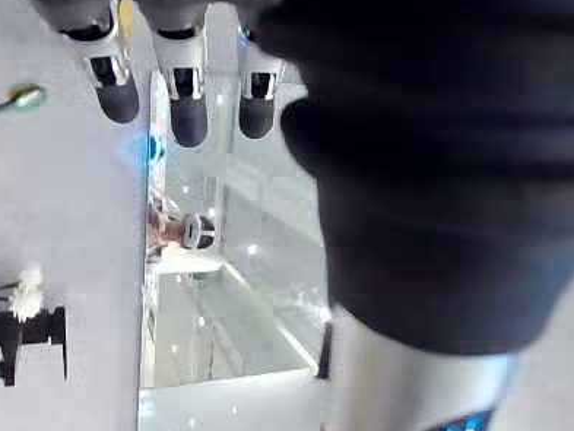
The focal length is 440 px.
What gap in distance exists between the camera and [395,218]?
0.072m

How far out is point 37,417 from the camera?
73.9cm

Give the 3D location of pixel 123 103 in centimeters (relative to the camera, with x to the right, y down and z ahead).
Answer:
(-6.5, -4.4, 16.8)

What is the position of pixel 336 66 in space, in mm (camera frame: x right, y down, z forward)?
(7, -22, 67)

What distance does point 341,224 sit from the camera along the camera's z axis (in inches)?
3.32

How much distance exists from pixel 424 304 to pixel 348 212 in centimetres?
1.9

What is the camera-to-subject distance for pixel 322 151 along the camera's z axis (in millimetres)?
77

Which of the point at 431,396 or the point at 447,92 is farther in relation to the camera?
the point at 431,396

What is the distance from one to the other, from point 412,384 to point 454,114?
0.166 ft

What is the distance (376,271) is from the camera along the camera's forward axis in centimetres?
7.9

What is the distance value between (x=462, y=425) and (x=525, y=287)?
3.9cm

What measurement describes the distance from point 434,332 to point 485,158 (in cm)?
3.1

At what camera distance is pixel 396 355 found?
8.5 centimetres

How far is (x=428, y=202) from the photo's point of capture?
67mm

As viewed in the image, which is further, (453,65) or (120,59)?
(120,59)

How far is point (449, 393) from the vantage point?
8.5 cm

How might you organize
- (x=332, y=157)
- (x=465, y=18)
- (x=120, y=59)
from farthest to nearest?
(x=120, y=59), (x=332, y=157), (x=465, y=18)

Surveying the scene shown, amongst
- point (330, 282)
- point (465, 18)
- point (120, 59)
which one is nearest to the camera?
point (465, 18)

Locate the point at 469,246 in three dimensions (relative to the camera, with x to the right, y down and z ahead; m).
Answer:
(0.027, 0.004, 0.070)

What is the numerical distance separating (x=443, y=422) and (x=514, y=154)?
5.5 centimetres

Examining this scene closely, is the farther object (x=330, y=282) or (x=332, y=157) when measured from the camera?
(x=330, y=282)

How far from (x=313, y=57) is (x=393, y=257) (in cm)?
3.5

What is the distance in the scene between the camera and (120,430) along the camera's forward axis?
0.824 metres
